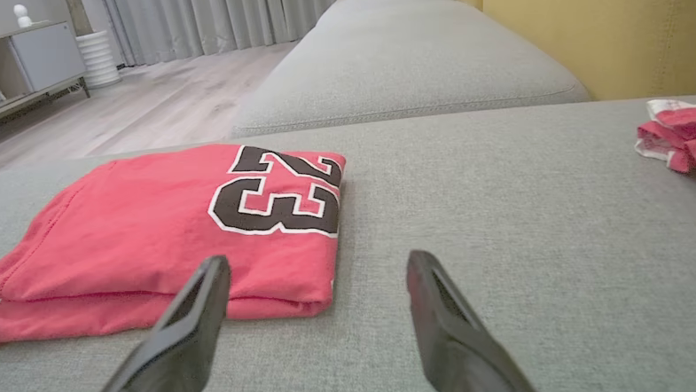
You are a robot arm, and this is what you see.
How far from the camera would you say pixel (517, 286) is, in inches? 8.7in.
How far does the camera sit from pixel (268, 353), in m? Approximately 0.202m.
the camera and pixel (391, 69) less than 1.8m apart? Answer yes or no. yes
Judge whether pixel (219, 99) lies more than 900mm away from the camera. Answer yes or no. yes
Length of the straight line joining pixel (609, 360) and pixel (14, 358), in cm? I'd say 29.4cm.
